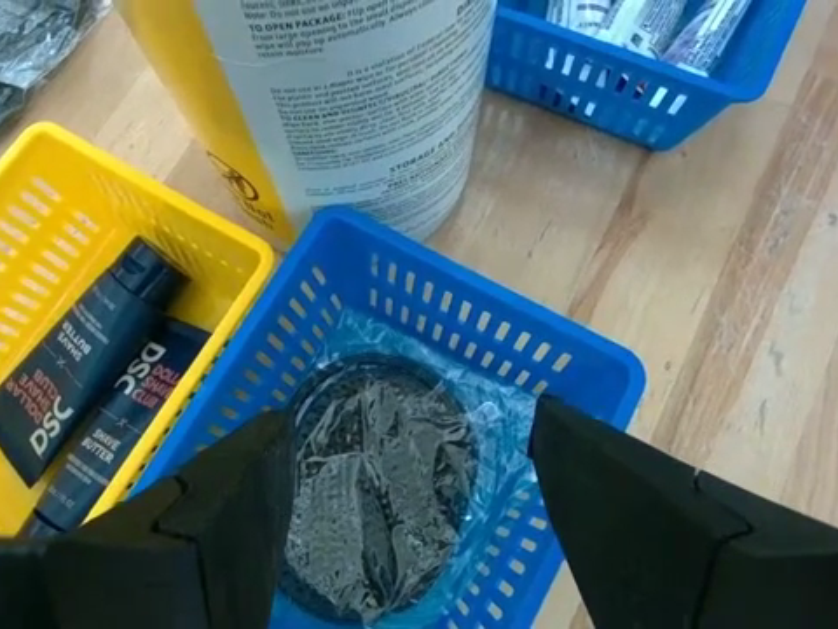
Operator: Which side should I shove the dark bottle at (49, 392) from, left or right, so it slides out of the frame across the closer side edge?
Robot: right
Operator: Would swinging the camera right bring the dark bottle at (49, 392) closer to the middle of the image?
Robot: no
